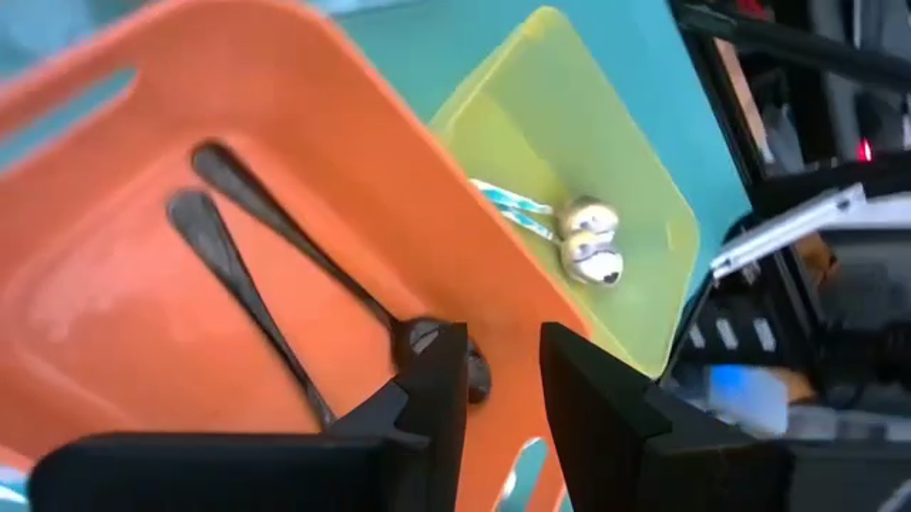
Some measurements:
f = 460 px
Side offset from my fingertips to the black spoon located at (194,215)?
0.118m to the left

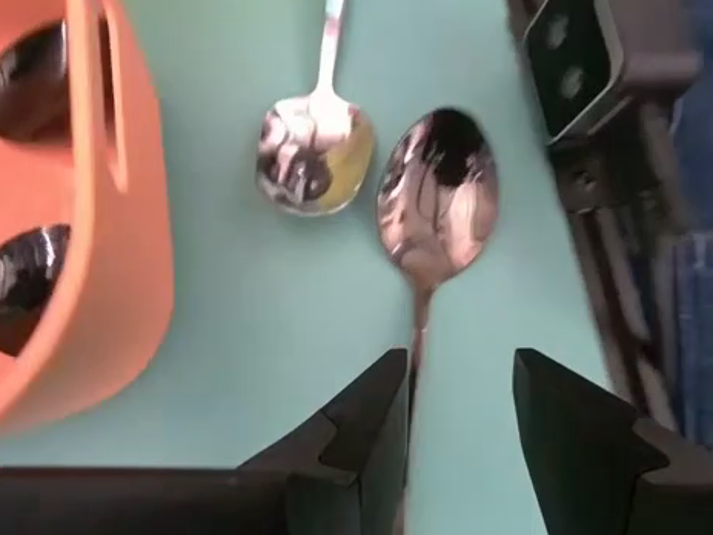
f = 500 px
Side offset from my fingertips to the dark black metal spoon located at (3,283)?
0.130m to the left

